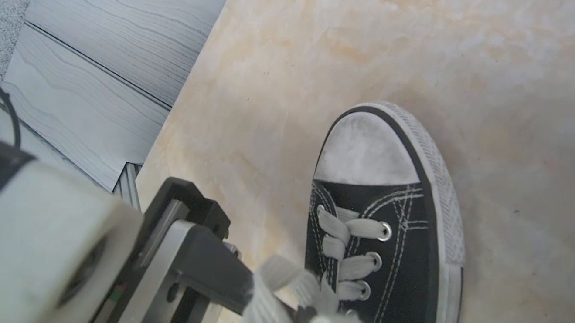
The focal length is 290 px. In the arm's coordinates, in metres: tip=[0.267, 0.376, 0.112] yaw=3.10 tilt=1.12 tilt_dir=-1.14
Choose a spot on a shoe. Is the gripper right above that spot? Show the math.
Shoe: at (384, 249)
Where the gripper would land: (295, 311)
Gap right in the image ≈ -0.001 m
Gap up in the image ≈ 0.026 m
Image right, in the arm's axes = (cos(yaw), sin(yaw)) = (cos(3.10), sin(3.10)) = (-0.999, 0.042)
Image up, in the arm's axes = (-sin(yaw), cos(yaw)) = (-0.042, -0.999)
Move = gap right × image right + gap up × image up = -0.001 × (-0.999, 0.042) + 0.026 × (-0.042, -0.999) = (0.000, -0.026) m
Target = tip + move = (0.267, 0.376) + (0.000, -0.026) = (0.267, 0.350) m
Length of the move = √(0.000² + (-0.026)²) = 0.026 m
Lined up (within 0.02 m)? 0.026 ≥ 0.02, so no
